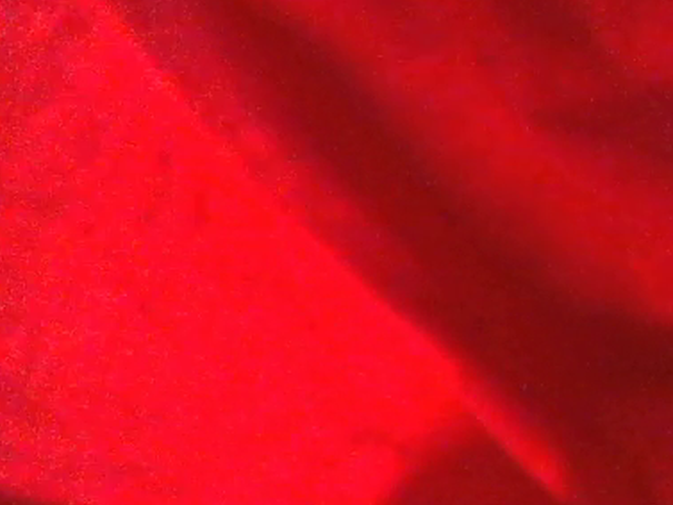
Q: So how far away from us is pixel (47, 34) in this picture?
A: approximately 0.245 metres
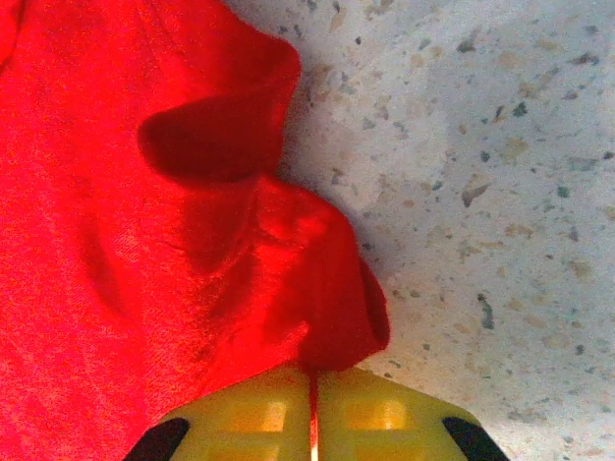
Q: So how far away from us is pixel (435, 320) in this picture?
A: approximately 0.081 metres
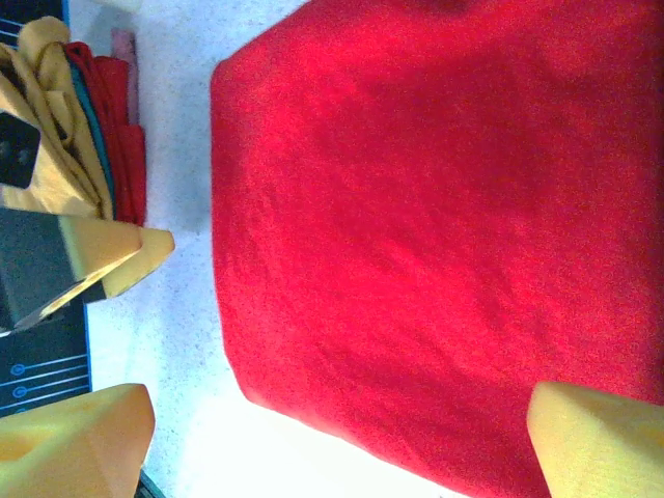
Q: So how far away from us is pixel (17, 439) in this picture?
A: approximately 0.071 metres
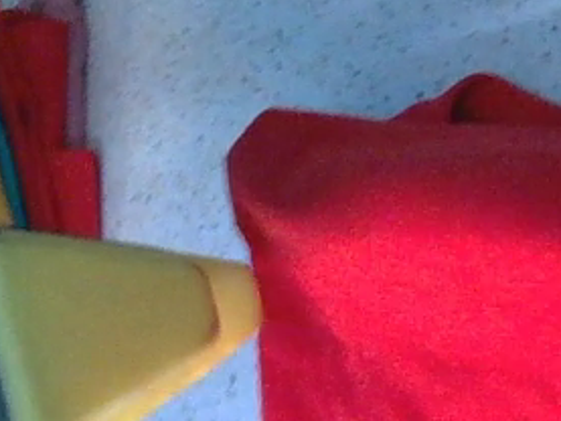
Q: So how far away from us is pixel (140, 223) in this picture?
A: approximately 0.401 metres
